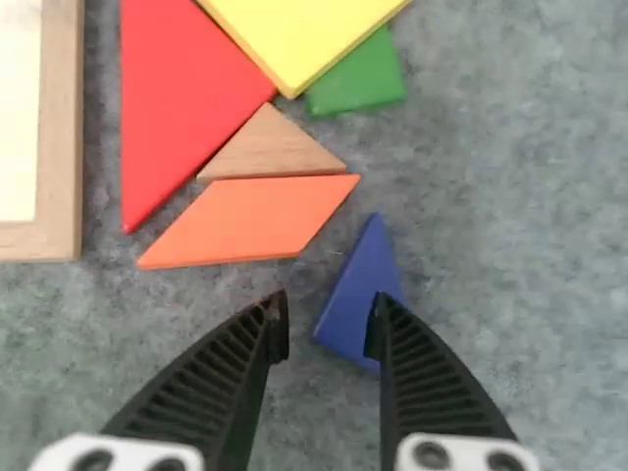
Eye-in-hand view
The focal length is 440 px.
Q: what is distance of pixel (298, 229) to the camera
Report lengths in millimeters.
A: roughly 141 mm
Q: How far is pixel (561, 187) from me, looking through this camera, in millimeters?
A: roughly 177 mm
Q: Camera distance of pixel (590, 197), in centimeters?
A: roughly 17.9 cm
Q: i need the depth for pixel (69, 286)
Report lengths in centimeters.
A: roughly 13.2 cm
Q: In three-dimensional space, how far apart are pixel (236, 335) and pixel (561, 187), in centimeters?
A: roughly 14.3 cm
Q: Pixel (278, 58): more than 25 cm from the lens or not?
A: no
